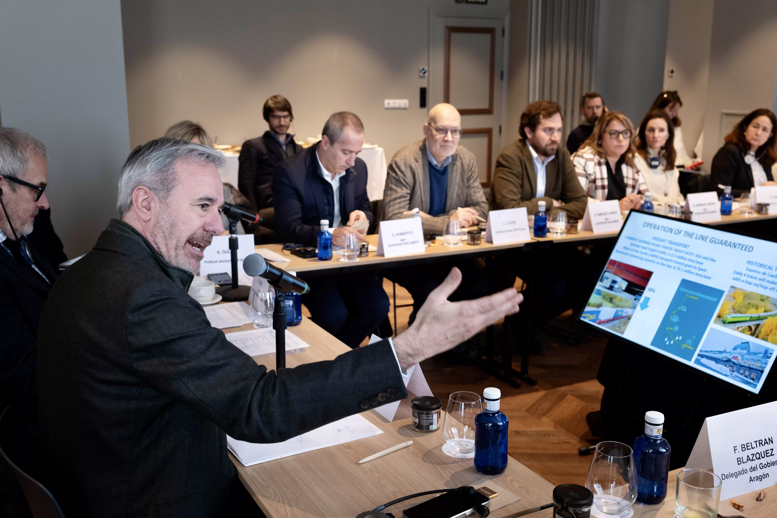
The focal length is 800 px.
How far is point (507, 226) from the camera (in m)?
3.65
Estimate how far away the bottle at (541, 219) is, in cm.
378.1
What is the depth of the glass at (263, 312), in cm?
242.1
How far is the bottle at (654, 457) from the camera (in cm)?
142.7
